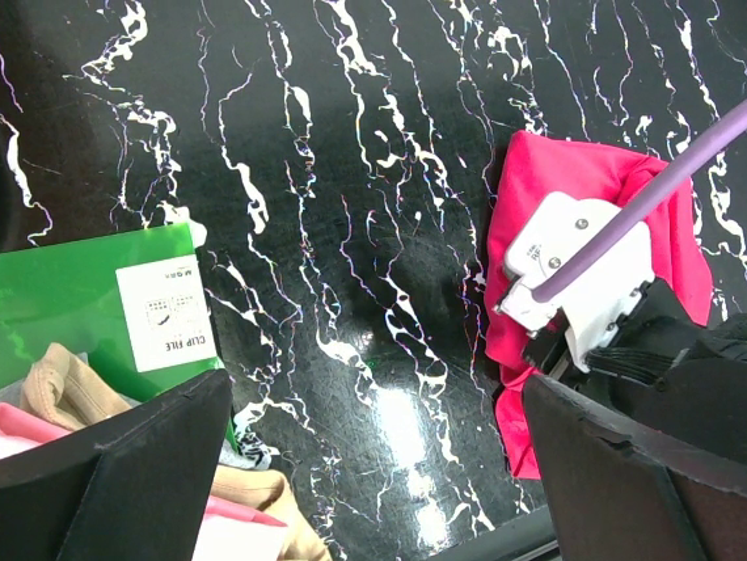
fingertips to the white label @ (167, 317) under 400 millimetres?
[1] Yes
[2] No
1
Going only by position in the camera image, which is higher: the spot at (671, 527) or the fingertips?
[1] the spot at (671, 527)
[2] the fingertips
2
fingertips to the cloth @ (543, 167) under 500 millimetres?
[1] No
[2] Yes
2
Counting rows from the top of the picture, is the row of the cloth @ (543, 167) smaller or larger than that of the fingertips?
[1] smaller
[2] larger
1
